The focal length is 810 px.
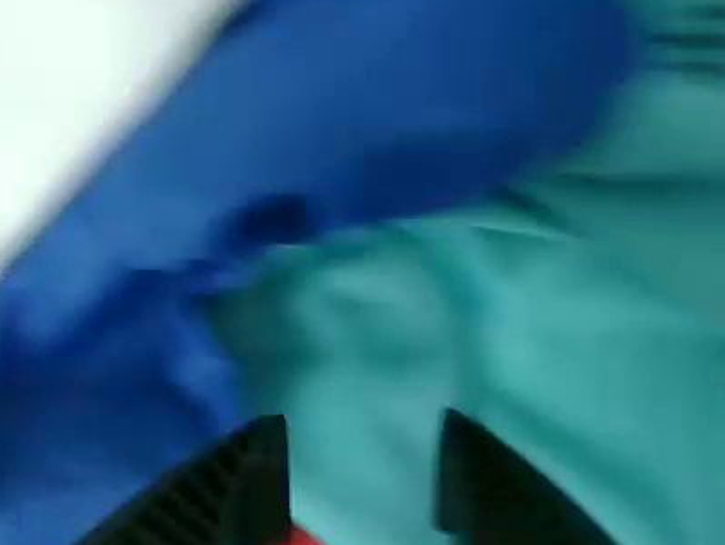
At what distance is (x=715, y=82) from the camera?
0.622 ft

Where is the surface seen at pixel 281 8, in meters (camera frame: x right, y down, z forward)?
(-0.017, -0.056, 0.176)

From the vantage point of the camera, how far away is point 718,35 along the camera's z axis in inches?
7.43

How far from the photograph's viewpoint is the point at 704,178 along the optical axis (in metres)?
0.195

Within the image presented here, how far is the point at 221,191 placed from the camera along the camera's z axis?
0.174 m

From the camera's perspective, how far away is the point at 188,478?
0.114 m

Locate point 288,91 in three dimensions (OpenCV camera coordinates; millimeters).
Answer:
(-16, -38, 174)

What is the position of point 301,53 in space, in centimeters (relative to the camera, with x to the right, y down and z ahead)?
(-1.3, -4.6, 17.4)

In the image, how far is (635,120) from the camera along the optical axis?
19.0 cm

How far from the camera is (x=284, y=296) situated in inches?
7.82

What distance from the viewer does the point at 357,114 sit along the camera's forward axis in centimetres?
17.4

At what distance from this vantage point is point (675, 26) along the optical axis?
0.189 m
